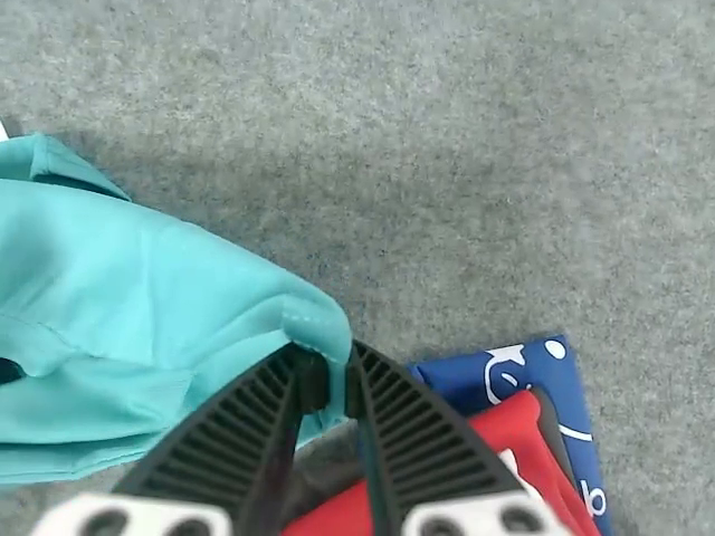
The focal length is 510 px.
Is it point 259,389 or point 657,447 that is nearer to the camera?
point 259,389

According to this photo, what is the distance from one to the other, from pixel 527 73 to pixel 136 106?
0.220 m

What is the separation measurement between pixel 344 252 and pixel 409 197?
0.048 meters

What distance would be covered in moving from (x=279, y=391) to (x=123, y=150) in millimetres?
206

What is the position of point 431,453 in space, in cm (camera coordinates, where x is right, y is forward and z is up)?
(1.4, 9.2, -3.4)

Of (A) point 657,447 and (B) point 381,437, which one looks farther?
(A) point 657,447

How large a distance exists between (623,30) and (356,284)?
225 mm

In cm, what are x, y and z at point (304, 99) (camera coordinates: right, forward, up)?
(-2.7, 28.0, 9.0)

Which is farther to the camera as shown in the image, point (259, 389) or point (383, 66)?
point (383, 66)

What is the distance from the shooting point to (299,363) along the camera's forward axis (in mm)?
121

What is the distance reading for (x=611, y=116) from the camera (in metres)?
0.302

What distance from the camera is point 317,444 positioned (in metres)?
0.261

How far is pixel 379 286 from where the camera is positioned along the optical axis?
274mm

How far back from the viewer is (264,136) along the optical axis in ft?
0.903

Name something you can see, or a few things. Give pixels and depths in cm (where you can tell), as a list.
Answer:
- blue shirt [508, 385]: 26.1 cm
- teal shirt [135, 303]
- red shirt [523, 429]: 22.0 cm

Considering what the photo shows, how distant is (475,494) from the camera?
82 mm

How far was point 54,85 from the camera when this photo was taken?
0.876ft

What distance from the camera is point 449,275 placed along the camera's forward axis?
280 millimetres
